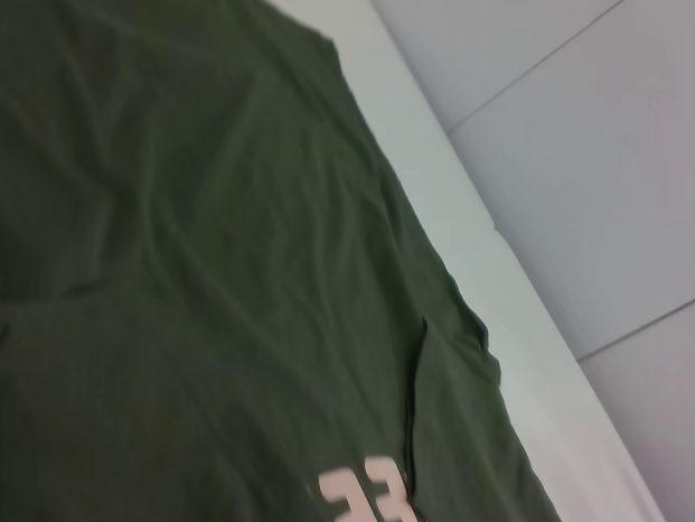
How far away from the viewer does the spot @ (618, 159) sit in centimetres? Roughly is fine. Approximately 90 cm.
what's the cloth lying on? it's on a plain white surface.
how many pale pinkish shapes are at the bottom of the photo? there are two of them.
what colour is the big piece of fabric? dark green
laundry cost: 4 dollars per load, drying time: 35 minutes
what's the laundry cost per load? it's 4 dollars per load.
Length of the straight line joining pixel (375, 263) and the spot @ (618, 159) in centimetres? Roughly is fine. Approximately 54 cm.
